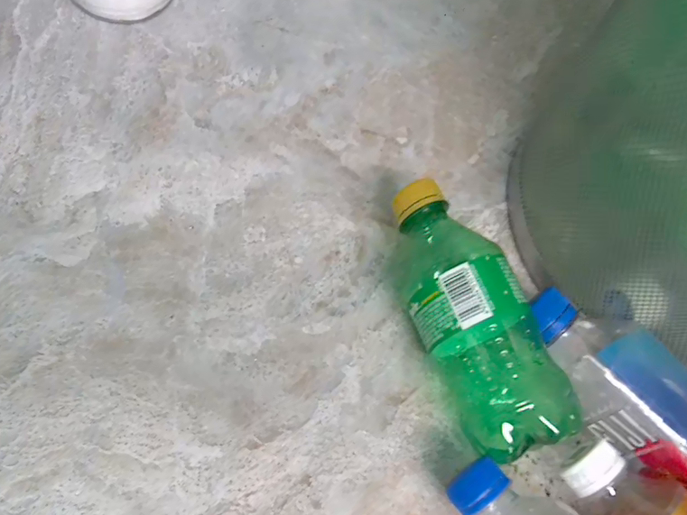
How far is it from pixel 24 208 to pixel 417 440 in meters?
0.27

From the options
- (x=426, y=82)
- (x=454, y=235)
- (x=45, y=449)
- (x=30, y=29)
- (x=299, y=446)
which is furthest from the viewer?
(x=426, y=82)

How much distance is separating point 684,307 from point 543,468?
0.11m

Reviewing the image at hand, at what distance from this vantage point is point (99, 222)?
0.36 metres

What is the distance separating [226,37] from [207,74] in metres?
0.04

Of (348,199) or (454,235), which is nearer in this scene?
(454,235)

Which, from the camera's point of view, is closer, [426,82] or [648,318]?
[648,318]

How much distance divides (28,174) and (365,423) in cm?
24.8

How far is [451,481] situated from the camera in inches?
12.71

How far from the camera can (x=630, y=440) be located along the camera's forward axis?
340 millimetres

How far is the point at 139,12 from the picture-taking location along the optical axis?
0.43 m

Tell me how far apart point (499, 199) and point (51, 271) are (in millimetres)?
300

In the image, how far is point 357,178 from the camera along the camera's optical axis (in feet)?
1.39

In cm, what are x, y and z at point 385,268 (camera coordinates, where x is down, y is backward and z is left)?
(0.9, -39.8, -2.4)

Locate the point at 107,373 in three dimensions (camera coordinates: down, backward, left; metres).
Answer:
(0.061, -0.321, 0.132)

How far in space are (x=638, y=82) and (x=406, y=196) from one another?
0.13 m

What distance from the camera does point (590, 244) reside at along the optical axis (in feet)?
1.25

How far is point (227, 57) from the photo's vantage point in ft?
1.45

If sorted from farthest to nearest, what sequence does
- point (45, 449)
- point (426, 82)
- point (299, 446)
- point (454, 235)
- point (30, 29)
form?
1. point (426, 82)
2. point (30, 29)
3. point (454, 235)
4. point (299, 446)
5. point (45, 449)

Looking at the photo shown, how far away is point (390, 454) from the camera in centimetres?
34.4

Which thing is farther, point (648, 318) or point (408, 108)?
point (408, 108)

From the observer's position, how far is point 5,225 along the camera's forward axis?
34.4 cm

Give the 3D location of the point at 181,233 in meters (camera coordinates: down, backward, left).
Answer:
(-0.012, -0.371, 0.102)
